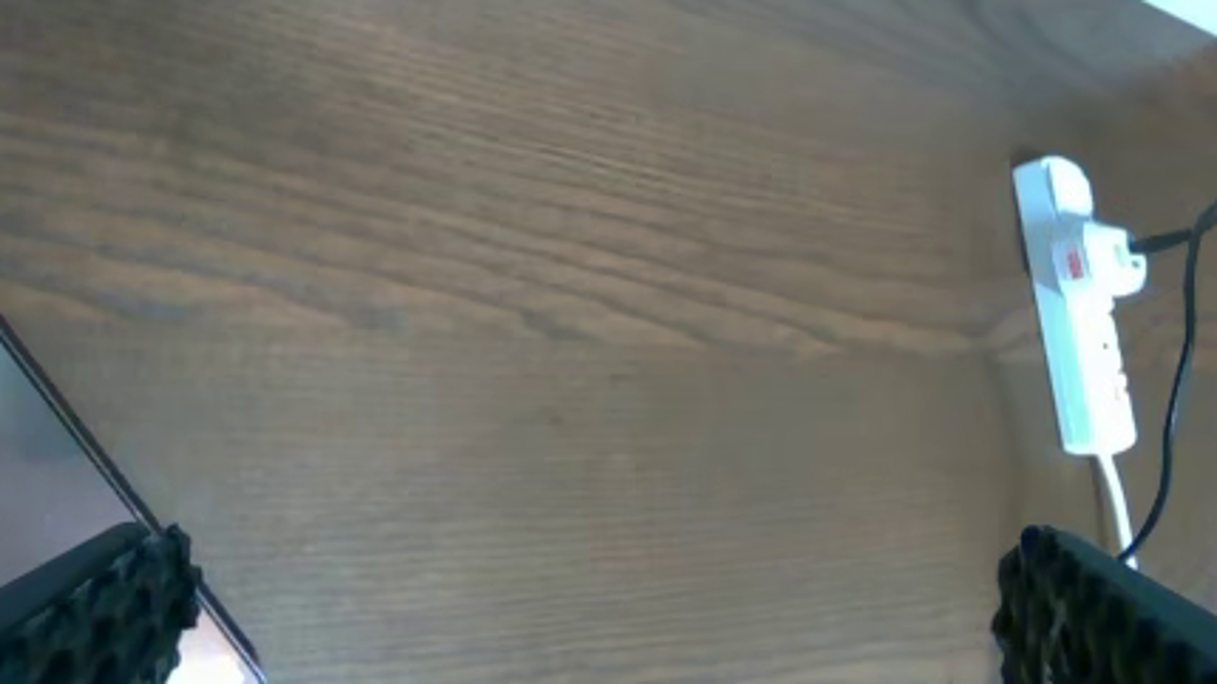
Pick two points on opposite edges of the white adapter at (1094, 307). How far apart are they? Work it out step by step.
Actual size ≈ 20.2 cm
Endpoints: (1067, 159), (1121, 449)
Apparent size = √((1121 − 1067)² + (449 − 159)²) = 295 px
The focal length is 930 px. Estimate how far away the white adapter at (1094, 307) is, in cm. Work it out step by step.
Depth = focal length × actual size / apparent size = 930 × 20.2 / 295 = 63.7 cm
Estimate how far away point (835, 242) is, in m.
0.540
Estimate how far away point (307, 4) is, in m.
0.388
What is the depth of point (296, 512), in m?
0.337
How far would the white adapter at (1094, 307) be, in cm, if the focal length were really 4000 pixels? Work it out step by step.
Depth = focal length × actual size / apparent size = 4000 × 20.2 / 295 = 273.9 cm
